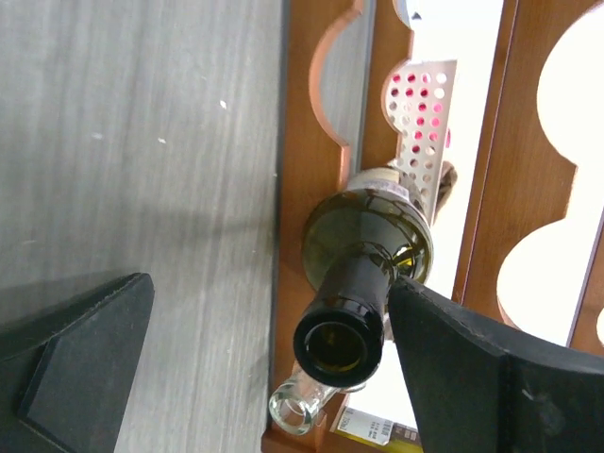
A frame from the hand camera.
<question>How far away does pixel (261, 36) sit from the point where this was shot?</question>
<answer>It's 20.8 centimeters away.</answer>
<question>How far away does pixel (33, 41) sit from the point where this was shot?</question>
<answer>It's 9.9 centimeters away.</answer>
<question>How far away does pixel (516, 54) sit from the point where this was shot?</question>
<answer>It's 19.3 centimeters away.</answer>
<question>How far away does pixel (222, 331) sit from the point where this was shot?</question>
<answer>It's 21.6 centimeters away.</answer>
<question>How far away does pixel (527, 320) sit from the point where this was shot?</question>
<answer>It's 45.4 centimeters away.</answer>
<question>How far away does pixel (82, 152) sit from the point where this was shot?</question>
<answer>It's 11.7 centimeters away.</answer>
